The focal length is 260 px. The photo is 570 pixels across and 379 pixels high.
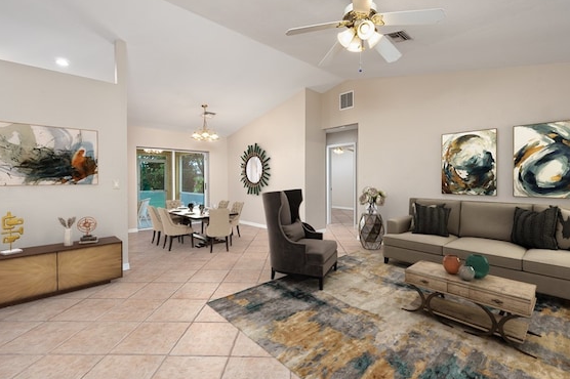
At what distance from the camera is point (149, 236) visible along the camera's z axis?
6.38m

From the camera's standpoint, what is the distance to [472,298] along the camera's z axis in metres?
2.28

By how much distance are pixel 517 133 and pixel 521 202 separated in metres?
1.01

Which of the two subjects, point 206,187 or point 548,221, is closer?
point 548,221

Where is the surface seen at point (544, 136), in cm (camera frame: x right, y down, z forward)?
(359, -73, 350)

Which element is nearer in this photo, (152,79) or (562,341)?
(562,341)

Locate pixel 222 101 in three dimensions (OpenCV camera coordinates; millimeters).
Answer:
(-1419, -2025, 6025)

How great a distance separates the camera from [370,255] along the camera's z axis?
465 centimetres

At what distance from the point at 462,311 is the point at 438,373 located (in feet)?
3.00

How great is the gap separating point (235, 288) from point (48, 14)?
157 inches

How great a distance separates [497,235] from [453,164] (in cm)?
129

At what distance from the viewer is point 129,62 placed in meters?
4.31

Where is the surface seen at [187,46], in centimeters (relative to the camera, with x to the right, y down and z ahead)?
(-149, -219, 399)

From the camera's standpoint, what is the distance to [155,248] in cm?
526

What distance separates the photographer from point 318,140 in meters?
6.44

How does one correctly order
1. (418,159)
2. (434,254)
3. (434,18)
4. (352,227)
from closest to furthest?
(434,18)
(434,254)
(418,159)
(352,227)

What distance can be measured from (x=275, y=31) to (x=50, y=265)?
3870 mm

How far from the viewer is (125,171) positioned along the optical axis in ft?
13.1

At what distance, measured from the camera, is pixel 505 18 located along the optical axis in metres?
2.57

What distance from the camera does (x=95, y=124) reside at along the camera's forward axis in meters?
3.71

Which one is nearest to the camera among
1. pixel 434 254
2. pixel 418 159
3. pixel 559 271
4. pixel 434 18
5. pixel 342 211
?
pixel 434 18

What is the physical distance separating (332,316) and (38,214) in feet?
12.3

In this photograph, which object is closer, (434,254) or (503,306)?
(503,306)
